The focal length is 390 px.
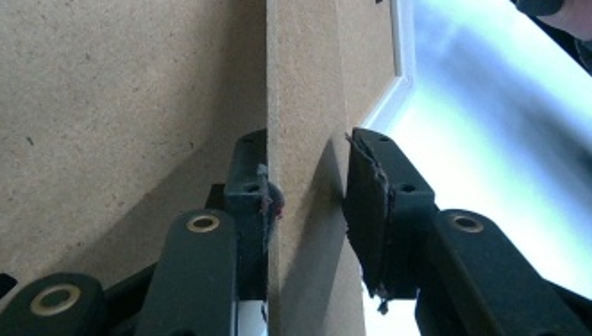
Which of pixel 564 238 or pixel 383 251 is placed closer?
pixel 383 251

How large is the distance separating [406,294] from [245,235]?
1.41 inches

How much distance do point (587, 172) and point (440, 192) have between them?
187mm

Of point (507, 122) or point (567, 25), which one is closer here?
point (567, 25)

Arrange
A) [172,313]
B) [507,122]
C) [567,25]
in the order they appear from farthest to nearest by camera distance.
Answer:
[507,122], [567,25], [172,313]

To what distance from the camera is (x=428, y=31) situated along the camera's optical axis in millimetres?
319

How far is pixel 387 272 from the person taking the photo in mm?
80

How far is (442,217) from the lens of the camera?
0.238 feet

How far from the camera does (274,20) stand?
3.64 inches

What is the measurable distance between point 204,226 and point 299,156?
29mm

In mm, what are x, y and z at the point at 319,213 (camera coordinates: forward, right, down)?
(96, 6, 11)

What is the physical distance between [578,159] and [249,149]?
36.0 centimetres

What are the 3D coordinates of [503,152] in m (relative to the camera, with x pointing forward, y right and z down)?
(0.298, 0.155, -0.012)

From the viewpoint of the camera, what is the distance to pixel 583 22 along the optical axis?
0.759 ft

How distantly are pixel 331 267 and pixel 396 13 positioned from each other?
0.656 feet

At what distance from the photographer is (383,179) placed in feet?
0.27

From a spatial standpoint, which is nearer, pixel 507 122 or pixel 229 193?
pixel 229 193

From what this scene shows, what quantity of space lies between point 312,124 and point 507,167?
0.24 meters

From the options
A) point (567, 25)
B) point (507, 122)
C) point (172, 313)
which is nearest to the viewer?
point (172, 313)

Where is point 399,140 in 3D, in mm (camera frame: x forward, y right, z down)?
(249, 65, -18)

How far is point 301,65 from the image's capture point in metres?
0.10

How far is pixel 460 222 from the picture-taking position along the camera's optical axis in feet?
0.24

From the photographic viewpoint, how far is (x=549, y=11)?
0.23m
